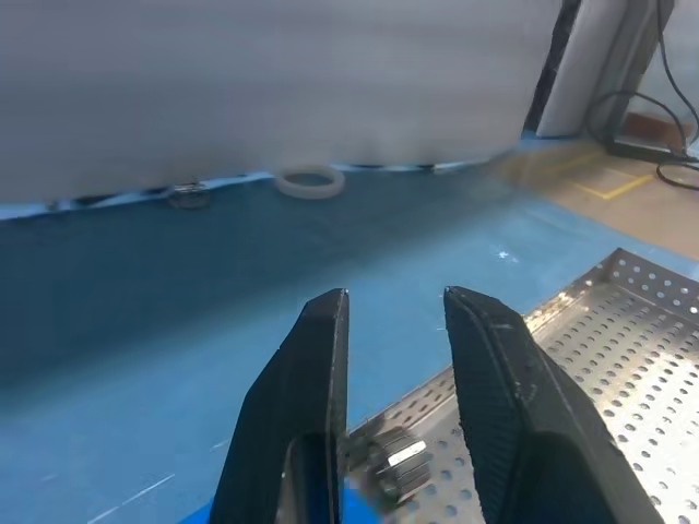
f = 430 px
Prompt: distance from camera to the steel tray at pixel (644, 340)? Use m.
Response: 0.369 m

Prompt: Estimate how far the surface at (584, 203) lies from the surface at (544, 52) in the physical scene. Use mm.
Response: 282 mm

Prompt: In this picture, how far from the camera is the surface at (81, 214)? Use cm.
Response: 43.4 cm

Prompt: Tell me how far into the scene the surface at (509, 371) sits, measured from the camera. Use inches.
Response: 2.6 in

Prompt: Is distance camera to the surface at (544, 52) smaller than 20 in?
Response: no

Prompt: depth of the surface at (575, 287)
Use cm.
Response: 38.2 cm

